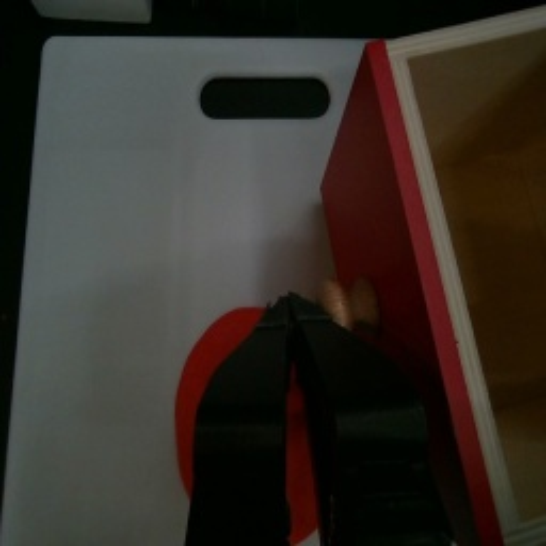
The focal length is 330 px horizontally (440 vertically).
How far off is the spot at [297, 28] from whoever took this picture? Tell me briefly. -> Somewhere near 9.3 inches.
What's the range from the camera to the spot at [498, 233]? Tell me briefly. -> Estimated at 8.2 inches.
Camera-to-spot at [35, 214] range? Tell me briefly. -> Looks like 8.2 inches.
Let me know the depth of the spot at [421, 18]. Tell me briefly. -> 9.5 inches.
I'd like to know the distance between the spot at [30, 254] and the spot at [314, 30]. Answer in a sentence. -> I'd say 8.6 inches.
